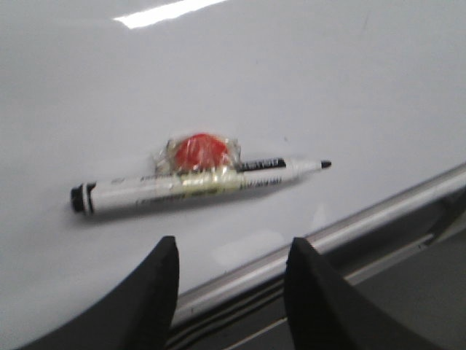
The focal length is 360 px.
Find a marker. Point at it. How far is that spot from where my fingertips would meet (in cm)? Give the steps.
Where the fingertips would meet: pixel (232, 262), depth ≈ 11.6 cm
Marker: pixel (103, 196), depth ≈ 17.4 cm
Forward = object depth - fingertip depth = 17.4 - 11.6 = 5.8 cm
Right of the fingertips ≈ -6.3 cm
Down from the fingertips ≈ -1.6 cm
Distance = sqrt(forward^2 + right^2 + down^2) = sqrt(5.8^2 + (-6.3)^2 + (-1.6)^2) = 8.7 cm
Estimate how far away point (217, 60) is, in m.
0.189
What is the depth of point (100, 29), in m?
0.167
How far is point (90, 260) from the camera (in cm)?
20.1
